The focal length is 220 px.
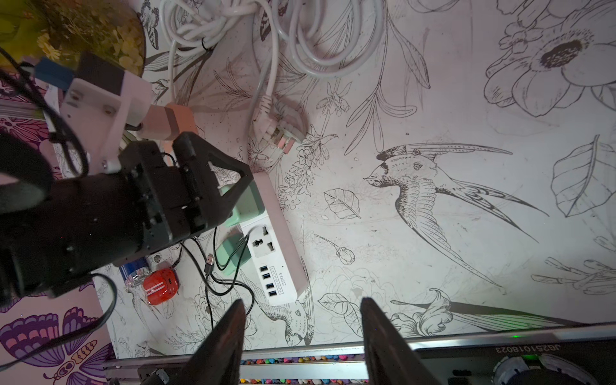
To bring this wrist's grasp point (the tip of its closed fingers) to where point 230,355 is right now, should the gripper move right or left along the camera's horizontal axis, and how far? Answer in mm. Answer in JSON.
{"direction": "left", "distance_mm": 27}

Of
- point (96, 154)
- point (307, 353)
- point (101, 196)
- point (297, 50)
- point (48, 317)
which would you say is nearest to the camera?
point (101, 196)

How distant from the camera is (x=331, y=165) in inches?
10.14

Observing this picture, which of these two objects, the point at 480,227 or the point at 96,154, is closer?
the point at 96,154

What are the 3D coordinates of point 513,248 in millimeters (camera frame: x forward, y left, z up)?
(191, -187, -49)

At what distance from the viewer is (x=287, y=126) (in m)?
0.243

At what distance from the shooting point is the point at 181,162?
163 mm

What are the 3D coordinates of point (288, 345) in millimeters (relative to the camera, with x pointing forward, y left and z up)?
(314, 20, -212)

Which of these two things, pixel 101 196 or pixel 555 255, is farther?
pixel 555 255

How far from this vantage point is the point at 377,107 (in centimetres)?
22.9

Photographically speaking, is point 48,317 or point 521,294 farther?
point 48,317

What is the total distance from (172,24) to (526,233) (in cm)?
48.8

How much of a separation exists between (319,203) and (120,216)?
0.189 meters

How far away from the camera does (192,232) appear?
0.158 metres

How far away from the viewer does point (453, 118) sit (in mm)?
201

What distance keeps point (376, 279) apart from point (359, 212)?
0.242ft

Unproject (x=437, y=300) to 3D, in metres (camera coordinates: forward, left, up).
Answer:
(0.222, -0.139, -0.107)

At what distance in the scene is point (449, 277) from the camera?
21.5cm

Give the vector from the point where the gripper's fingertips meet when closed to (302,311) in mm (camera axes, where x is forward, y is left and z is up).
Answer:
(202, 1, -107)

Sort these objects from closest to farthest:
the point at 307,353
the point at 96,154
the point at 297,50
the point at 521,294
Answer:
the point at 96,154, the point at 521,294, the point at 297,50, the point at 307,353

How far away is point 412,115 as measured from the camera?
21.6cm

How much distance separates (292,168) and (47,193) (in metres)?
0.208

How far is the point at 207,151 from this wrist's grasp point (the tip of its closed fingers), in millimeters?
134

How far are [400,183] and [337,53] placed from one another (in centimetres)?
14.9

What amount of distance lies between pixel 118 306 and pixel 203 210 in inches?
23.98

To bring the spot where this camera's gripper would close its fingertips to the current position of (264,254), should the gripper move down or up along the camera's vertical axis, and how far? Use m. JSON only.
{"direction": "down", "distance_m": 0.028}

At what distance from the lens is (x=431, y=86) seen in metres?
0.206
